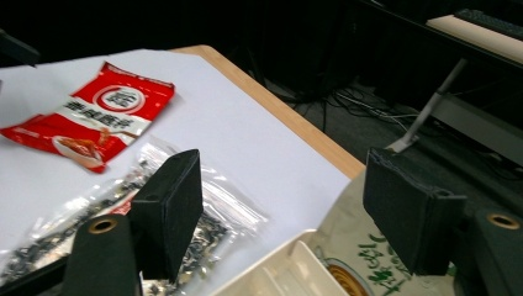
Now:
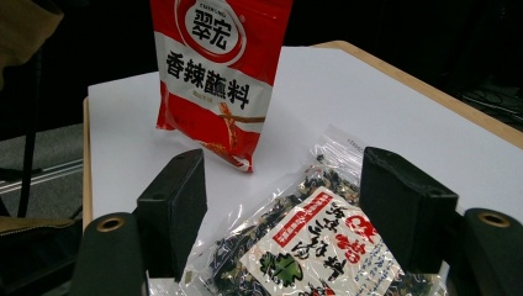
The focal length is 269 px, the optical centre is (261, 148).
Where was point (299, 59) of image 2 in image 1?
[155, 64]
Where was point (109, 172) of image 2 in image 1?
out of view
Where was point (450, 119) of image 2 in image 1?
[270, 123]
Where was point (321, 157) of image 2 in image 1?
[144, 162]
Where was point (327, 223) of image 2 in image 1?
hidden
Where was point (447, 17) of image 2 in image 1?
[317, 26]
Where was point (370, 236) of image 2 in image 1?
hidden
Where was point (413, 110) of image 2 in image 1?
[244, 116]
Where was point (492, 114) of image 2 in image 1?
[356, 108]
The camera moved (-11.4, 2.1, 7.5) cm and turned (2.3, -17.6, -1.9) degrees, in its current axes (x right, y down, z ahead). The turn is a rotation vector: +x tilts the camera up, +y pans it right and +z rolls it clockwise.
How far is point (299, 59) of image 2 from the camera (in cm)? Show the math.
In image 1: (155, 64)
Lens distortion: small
Without the rotation = (155, 64) rotated by (-2.3, 17.6, 1.9) degrees = (246, 79)
Parallax in x = 246 - 299 = -53 px
Pixels from centre = 246 - 261 = -15 px
Depth = (focal length * move right - pixels from centre * move ahead) / parallax = (269 * (-11.4) - (-15) * 7.5) / (-53) = (-3066.6 - (-112.5)) / (-53) = -2954.1 / (-53) = 55.7 cm
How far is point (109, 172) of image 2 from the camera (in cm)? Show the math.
In image 1: out of view, so can't triangulate
Depth ≈ 32.6 cm
